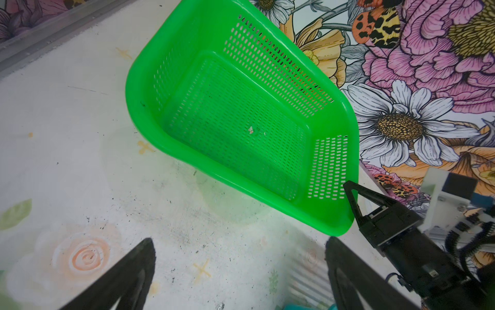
the printed butterfly at x=377, y=24 side-to-side offset relative to the gripper: 10 in right.
sensor-to-green basket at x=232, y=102 distance: 13 in.
end effector to the printed butterfly at x=377, y=24 axial: 13 in.
left or right from the jaws to the green basket: Left.
the printed butterfly at x=377, y=24 vert. offset from the gripper's centerline, wrist cam: 5 in up.
